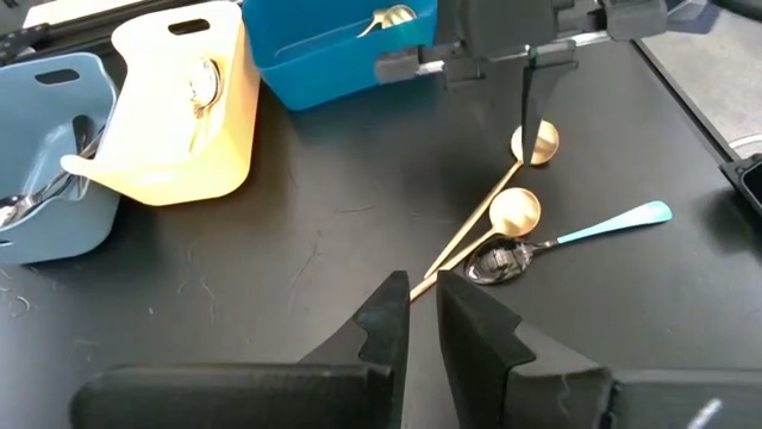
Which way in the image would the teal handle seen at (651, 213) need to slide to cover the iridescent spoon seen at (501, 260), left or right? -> Left
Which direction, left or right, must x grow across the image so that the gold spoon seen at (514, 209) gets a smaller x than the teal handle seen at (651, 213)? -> Right
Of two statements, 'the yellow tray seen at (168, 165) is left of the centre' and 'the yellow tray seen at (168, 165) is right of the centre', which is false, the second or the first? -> The second
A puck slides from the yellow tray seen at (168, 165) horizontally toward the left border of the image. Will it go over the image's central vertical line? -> No
